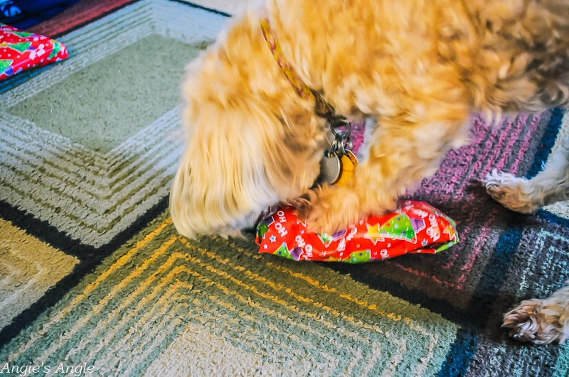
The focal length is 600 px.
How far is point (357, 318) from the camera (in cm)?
50.6
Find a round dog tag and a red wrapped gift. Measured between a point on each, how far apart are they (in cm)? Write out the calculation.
Round dog tag: pixel (346, 167), depth ≈ 53.6 cm
Red wrapped gift: pixel (360, 236), depth ≈ 51.9 cm
Gap in the image plane ≈ 6.0 cm
Depth gap = 53.6 − 51.9 = 1.7 cm
Straight-line distance = √(gap in the image plane² + depth gap²) = √(6.0² + 1.7²) = 6.2 cm
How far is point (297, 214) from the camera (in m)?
0.523
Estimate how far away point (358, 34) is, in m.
0.430
